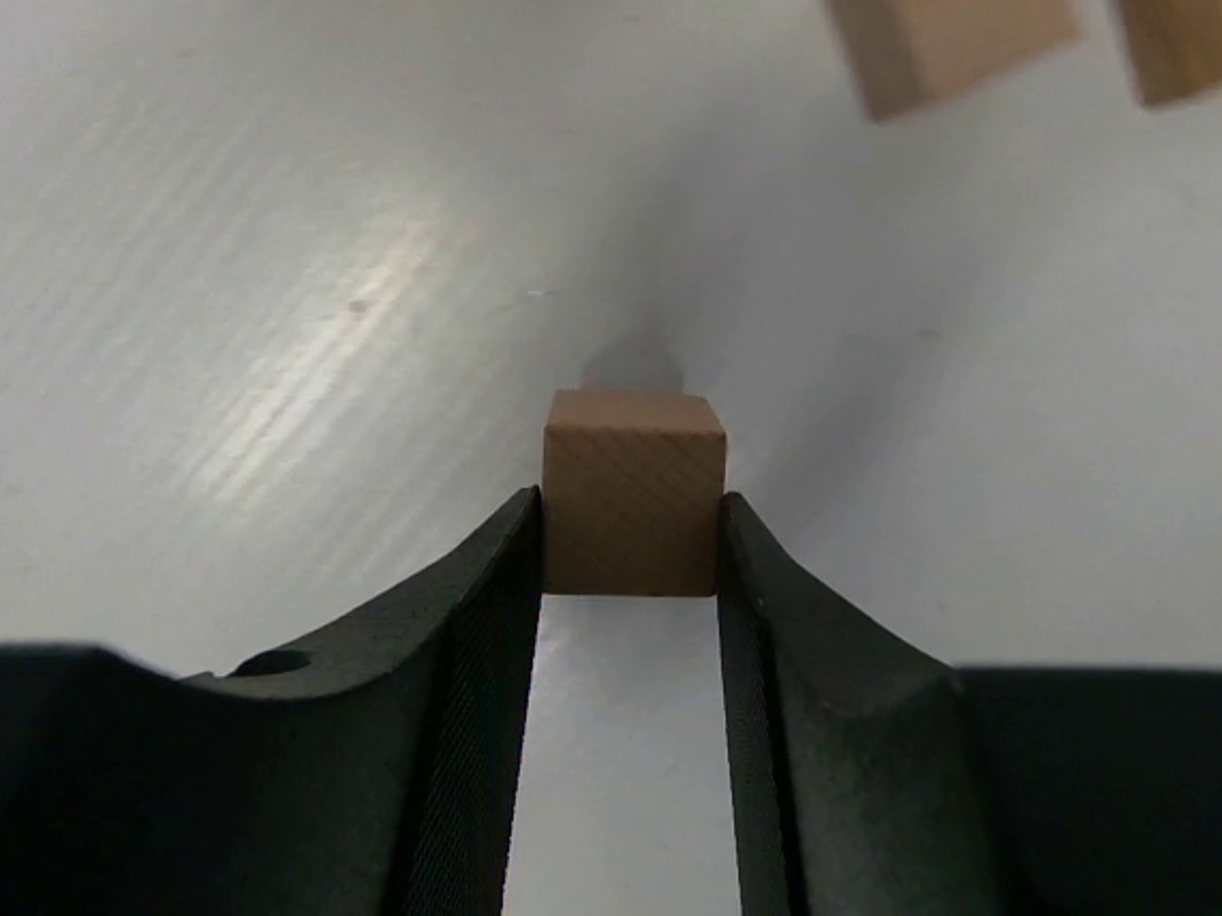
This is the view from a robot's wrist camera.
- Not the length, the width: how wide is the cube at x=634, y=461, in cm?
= 3.1
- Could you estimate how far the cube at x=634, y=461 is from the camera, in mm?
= 143
